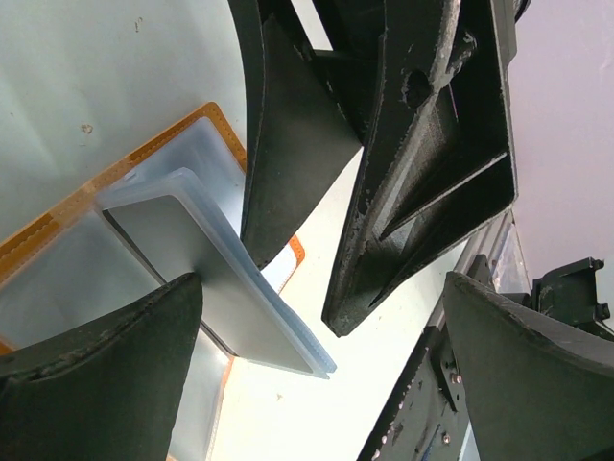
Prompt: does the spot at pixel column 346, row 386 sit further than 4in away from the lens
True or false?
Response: True

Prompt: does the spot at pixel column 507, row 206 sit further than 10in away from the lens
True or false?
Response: False

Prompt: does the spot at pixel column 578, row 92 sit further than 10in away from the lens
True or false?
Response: True

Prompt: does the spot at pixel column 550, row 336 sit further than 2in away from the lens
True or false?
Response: True

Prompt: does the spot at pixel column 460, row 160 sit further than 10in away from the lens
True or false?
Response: False

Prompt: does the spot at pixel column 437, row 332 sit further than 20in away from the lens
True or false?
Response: False

